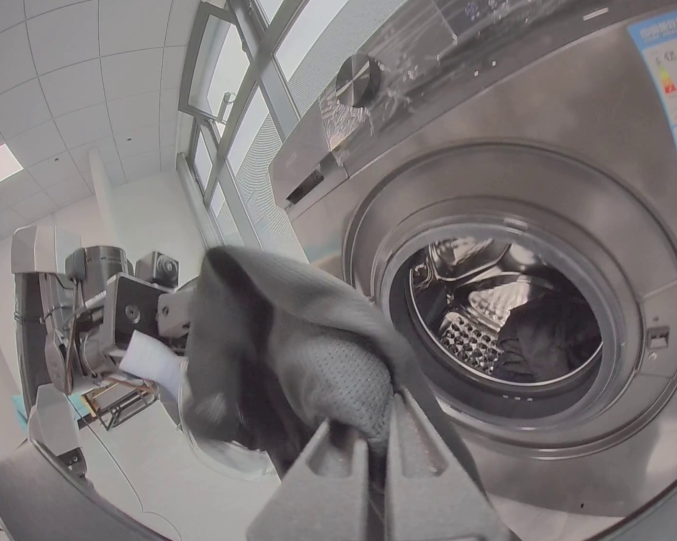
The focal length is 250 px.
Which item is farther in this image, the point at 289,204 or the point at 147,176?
the point at 147,176

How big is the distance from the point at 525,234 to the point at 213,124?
3.32 m

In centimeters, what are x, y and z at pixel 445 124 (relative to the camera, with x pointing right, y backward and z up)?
(9.1, -18.2, 12.8)

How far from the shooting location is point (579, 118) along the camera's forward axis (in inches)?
4.03

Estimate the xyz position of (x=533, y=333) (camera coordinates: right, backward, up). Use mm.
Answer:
(317, -332, -112)

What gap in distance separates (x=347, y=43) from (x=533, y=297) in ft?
4.47

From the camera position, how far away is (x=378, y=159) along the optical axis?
0.26 meters

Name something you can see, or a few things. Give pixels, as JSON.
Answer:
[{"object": "cloth", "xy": [313, 353]}]

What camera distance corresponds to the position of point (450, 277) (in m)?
0.61

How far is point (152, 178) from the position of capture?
3535 millimetres

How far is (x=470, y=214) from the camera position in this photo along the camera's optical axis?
21.3cm

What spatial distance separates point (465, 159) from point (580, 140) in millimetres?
98

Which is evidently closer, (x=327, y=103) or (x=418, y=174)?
(x=418, y=174)

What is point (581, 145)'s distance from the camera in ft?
0.36

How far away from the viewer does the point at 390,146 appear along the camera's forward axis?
23.5cm

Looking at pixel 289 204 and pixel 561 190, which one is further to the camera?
pixel 289 204

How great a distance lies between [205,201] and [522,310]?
4.30m

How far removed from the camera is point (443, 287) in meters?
0.62
